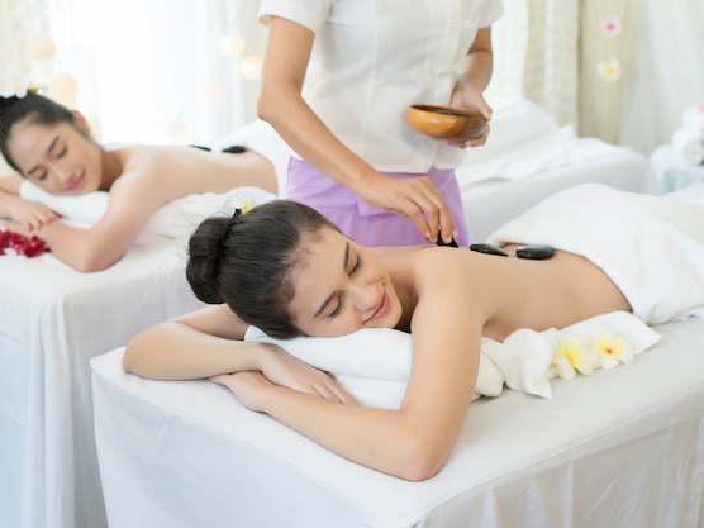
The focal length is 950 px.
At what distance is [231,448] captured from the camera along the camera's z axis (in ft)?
4.30

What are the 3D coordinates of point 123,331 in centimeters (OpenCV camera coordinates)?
(-49, 14, 206)

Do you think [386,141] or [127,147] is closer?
[386,141]

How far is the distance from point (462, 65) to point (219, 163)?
2.94 ft

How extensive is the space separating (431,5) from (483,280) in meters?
0.49

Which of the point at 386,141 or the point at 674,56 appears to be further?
the point at 674,56

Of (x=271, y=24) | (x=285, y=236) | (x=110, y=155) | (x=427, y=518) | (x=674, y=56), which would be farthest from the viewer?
(x=674, y=56)

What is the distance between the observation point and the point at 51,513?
184 cm

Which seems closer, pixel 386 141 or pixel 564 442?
pixel 564 442

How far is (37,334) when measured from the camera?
192 cm

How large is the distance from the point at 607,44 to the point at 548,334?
8.83 feet

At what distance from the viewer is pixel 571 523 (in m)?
1.27

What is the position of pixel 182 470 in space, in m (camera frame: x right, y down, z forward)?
(-0.25, 0.30, 1.40)

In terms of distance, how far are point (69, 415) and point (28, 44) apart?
1274 millimetres

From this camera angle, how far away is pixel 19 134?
88.4 inches

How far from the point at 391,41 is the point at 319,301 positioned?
53 centimetres

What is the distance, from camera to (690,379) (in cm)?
147

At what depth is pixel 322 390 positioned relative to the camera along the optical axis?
1340 millimetres

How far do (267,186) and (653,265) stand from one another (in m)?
1.21

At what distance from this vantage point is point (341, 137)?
1687 millimetres

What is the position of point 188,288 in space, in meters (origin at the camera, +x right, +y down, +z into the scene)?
(-0.37, 0.05, 2.12)

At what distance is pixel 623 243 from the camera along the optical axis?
1761 millimetres

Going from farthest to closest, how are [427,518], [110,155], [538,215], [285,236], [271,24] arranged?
[110,155] → [538,215] → [271,24] → [285,236] → [427,518]
